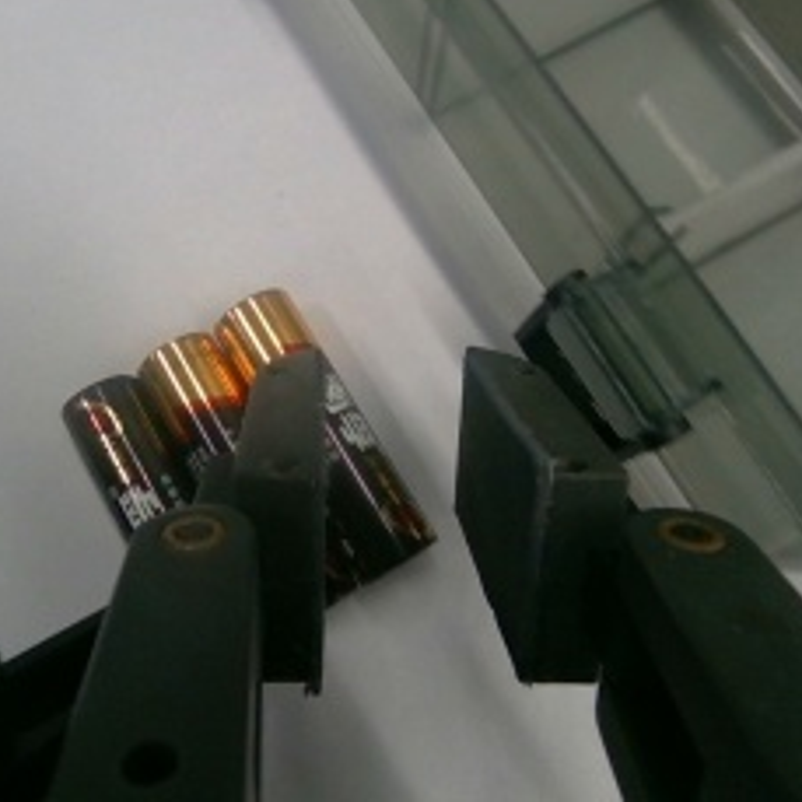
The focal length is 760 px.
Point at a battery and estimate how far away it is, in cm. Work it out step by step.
Location: (120, 439)
Opposite edges: (89, 472), (167, 431)
Apparent size = √((167 - 89)² + (472 - 431)²) = 88 px
True size ≈ 1.4 cm
Depth = focal length × true size / apparent size = 760 × 1.4 / 88 = 12.1 cm
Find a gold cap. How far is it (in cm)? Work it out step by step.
Location: (260, 330)
Opposite edges: (230, 352), (296, 311)
Apparent size = √((296 - 230)² + (352 - 311)²) = 78 px
True size ≈ 1.3 cm
Depth = focal length × true size / apparent size = 760 × 1.3 / 78 = 12.7 cm
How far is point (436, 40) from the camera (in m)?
0.117
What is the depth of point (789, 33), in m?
0.137
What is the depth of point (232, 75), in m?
0.149
